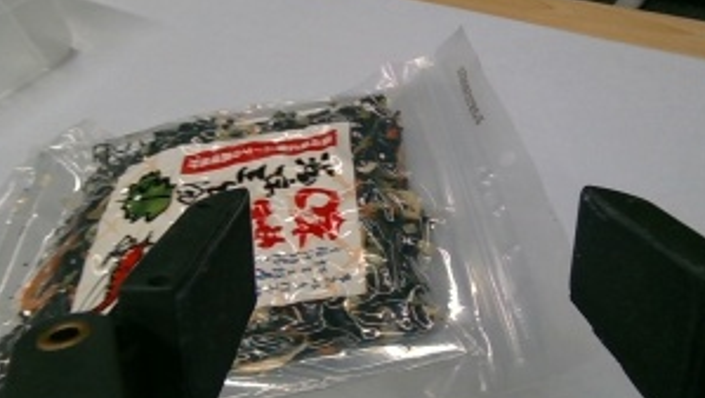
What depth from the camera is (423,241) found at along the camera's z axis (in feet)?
0.671

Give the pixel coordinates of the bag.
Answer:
(260, 220)

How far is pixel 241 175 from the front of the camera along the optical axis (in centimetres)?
23.9

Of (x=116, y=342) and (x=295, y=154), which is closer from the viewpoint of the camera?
(x=116, y=342)

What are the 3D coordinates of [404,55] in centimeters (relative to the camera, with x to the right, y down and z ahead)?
(3.3, -9.1, 32.2)

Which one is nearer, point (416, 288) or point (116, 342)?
point (116, 342)

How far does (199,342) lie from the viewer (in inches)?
2.82

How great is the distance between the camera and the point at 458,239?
8.41 inches

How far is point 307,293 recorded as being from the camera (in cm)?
19.5

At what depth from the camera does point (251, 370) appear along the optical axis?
0.181m

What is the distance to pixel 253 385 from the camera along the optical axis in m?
0.181

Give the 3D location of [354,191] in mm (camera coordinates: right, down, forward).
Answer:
(1, -3, 224)

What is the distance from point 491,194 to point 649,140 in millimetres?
85

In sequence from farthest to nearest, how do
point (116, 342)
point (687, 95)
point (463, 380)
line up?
point (687, 95) → point (463, 380) → point (116, 342)

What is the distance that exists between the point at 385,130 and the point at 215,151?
3.32 inches

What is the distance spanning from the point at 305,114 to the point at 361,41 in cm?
9.8

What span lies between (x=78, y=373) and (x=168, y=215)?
182 millimetres

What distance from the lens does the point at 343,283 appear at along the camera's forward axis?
19.6 cm
